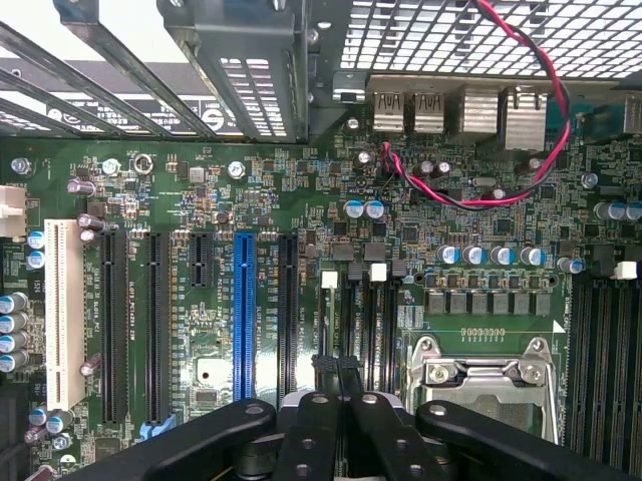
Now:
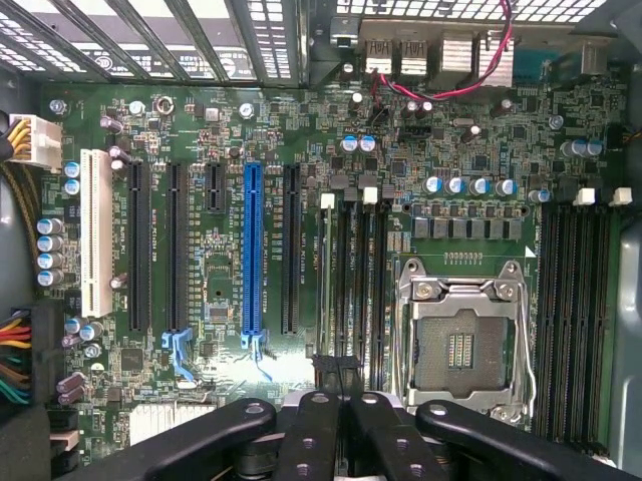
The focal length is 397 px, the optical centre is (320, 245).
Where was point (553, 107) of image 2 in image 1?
[585, 163]
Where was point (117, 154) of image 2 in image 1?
[88, 224]
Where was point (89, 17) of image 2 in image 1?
[40, 87]
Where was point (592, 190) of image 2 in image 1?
[633, 264]
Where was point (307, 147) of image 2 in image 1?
[306, 211]
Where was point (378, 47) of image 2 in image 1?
[388, 100]
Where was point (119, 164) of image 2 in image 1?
[90, 235]
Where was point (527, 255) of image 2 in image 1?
[555, 330]
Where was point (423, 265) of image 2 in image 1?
[438, 342]
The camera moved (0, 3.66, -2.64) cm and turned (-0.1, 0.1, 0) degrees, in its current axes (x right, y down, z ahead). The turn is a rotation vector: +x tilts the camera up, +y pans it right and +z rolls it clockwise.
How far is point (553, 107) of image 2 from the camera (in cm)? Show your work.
Match in image 1: (585, 163)
Lens distortion: small
With the camera's turn undone = (585, 163) rotated by (0.1, -0.1, 0) degrees = (584, 162)
Disparity in y = 162 - 107 = 55 px
Pixels from centre = 162 - 245 = -83 px
Depth = (focal length * move down - pixels from centre * move ahead) / disparity = (397 * 3.66 - (-83) * (-2.64)) / 55 = (1453.02 - 219.12) / 55 = 1233.9 / 55 = 22.4 cm
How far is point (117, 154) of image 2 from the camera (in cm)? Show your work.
Match in image 1: (88, 224)
Lens distortion: small
With the camera's turn undone = (88, 224) rotated by (0.1, -0.1, 0) degrees = (87, 223)
Disparity in y = 223 - 154 = 69 px
Pixels from centre = 223 - 245 = -22 px
Depth = (focal length * move down - pixels from centre * move ahead) / disparity = (397 * 3.66 - (-22) * (-2.64)) / 69 = (1453.02 - 58.08) / 69 = 1394.94 / 69 = 20.2 cm
